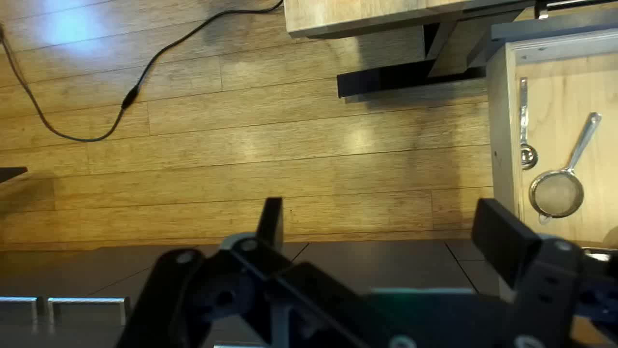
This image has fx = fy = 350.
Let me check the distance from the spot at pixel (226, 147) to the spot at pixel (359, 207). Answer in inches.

21.2

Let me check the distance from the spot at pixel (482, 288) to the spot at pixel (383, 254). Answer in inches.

13.5

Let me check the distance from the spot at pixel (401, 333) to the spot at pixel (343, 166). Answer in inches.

45.9

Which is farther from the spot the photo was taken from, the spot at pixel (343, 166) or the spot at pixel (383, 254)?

spot at pixel (343, 166)

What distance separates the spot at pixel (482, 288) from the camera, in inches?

26.5

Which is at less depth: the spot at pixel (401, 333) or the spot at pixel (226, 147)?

spot at pixel (401, 333)

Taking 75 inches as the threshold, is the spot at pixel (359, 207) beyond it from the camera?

no

